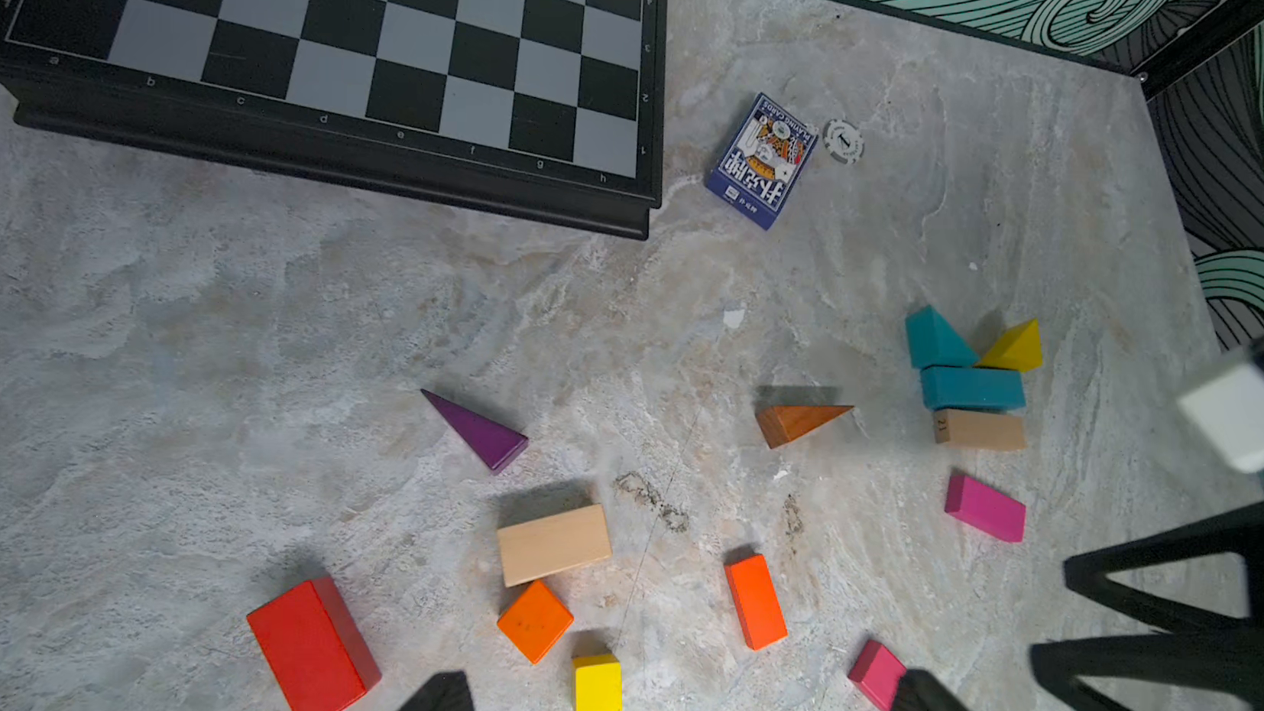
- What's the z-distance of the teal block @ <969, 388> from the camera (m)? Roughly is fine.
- about 0.41 metres
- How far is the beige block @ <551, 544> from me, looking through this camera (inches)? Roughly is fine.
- about 11 inches
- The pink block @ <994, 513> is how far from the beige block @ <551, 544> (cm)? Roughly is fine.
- about 33 centimetres
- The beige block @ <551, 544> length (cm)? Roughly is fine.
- about 6 centimetres
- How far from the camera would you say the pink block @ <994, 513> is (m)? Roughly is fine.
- about 0.39 metres
